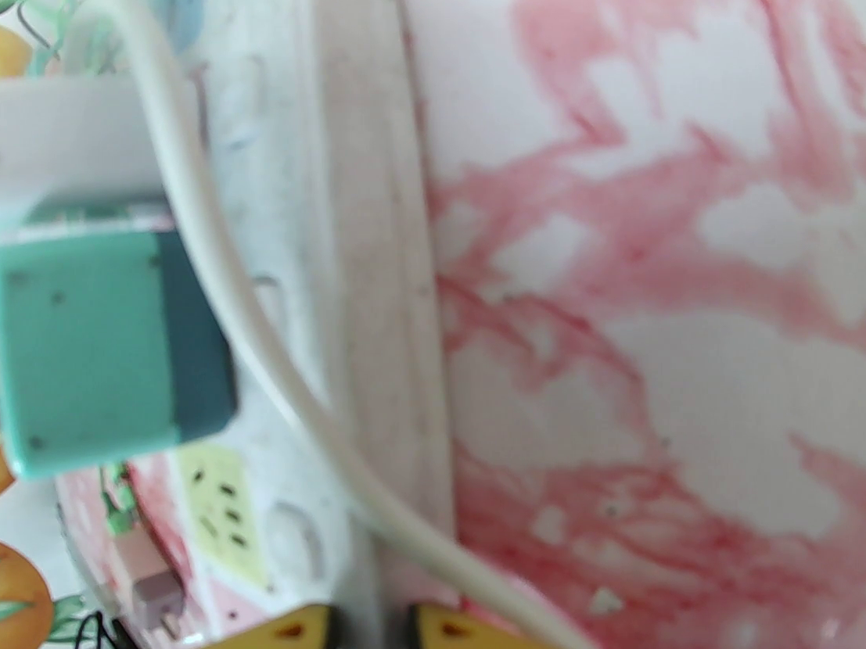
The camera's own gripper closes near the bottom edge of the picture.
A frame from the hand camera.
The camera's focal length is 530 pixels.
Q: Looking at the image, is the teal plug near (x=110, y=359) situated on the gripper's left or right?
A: left
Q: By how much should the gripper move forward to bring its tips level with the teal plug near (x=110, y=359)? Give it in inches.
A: 0.6
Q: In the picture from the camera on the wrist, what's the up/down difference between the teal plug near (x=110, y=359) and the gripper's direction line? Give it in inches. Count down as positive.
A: -2.0
